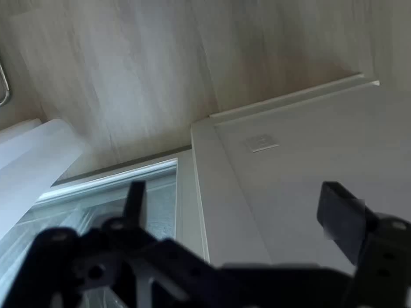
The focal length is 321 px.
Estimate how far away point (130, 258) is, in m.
0.096
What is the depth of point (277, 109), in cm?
111.3
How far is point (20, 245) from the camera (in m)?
1.284
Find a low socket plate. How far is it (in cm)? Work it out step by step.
Pixel: (261, 143)
Endpoints: (246, 147), (273, 139)
Apparent size = √((273 − 246)² + (147 − 139)²) = 28 px
True size ≈ 7.7 cm
Distance = focal length × true size ÷ apparent size = 321 × 7.7 ÷ 28 = 88.3 cm
